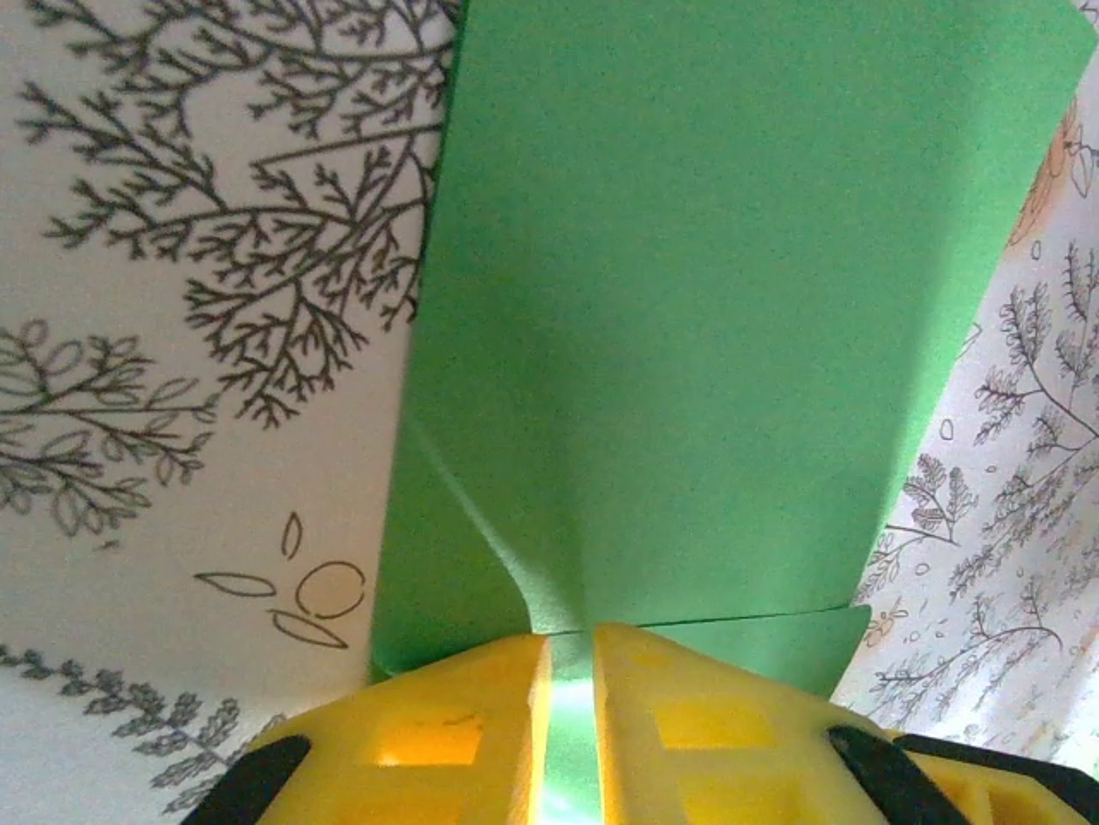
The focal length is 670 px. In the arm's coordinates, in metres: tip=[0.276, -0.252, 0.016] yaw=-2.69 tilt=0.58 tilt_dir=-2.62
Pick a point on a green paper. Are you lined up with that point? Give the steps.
Green paper: at (723, 219)
Where the gripper would land: (563, 653)
Offset right in the picture ≈ 0.023 m
Offset up in the picture ≈ 0.058 m
Picture right, in the arm's axes = (cos(yaw), sin(yaw)) = (cos(-2.69), sin(-2.69)) = (-0.900, -0.436)
Picture up, in the arm's axes = (-sin(yaw), cos(yaw)) = (0.436, -0.900)
Move = offset right × picture right + offset up × picture up = 0.023 × (-0.900, -0.436) + 0.058 × (0.436, -0.900) = (0.005, -0.062) m
New position = tip + move = (0.276, -0.252) + (0.005, -0.062) = (0.281, -0.314) m
Distance to move = √(0.005² + (-0.062)²) = 0.062 m
Lined up (within 0.02 m)? 0.062 ≥ 0.02, so no
